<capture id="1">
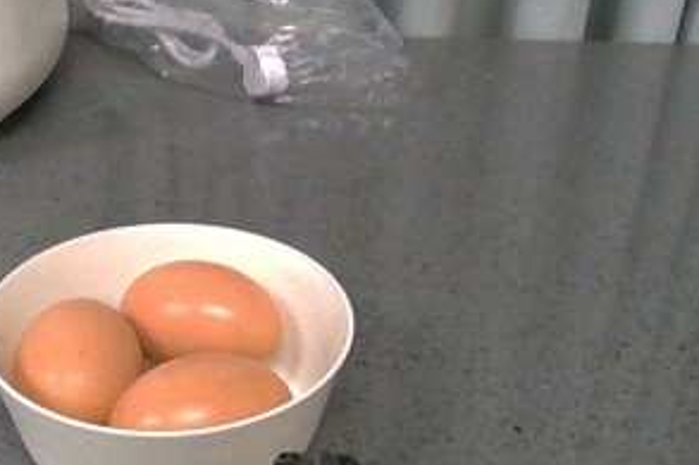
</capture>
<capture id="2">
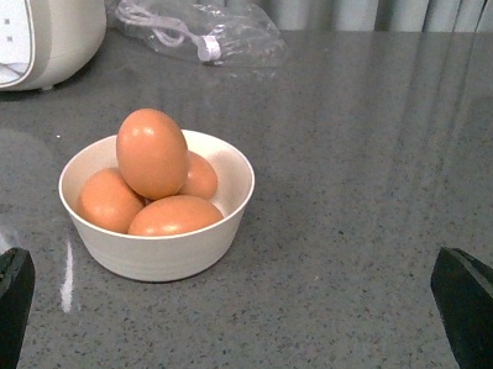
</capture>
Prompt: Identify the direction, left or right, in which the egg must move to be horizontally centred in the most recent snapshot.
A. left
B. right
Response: B.

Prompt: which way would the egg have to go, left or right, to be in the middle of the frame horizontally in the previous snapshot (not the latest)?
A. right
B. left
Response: A.

